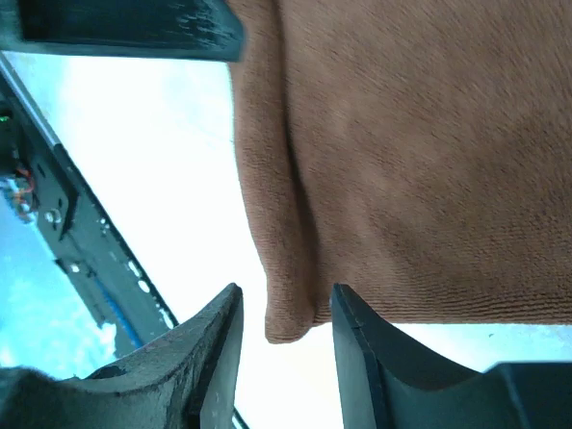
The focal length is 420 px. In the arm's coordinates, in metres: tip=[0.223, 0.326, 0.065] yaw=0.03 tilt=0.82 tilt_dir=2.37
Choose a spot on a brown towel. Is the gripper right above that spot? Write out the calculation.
Brown towel: pixel (472, 134)
Spot straight below the gripper: (340, 262)
Error right in the image: about 0.048 m
Error up in the image: about 0.056 m
Image right, in the arm's axes = (cos(yaw), sin(yaw)) = (cos(0.03), sin(0.03)) = (1.000, 0.030)
Image up, in the arm's axes = (-sin(yaw), cos(yaw)) = (-0.030, 1.000)
Move = error right * image right + error up * image up = 0.048 * (1.000, 0.030) + 0.056 * (-0.030, 1.000) = (0.046, 0.057) m
Target = tip + move = (0.223, 0.326) + (0.046, 0.057) = (0.269, 0.383) m
Distance to move = sqrt(0.046^2 + 0.057^2) = 0.073 m
Lined up (within 0.02 m)? 0.073 >= 0.02, so no
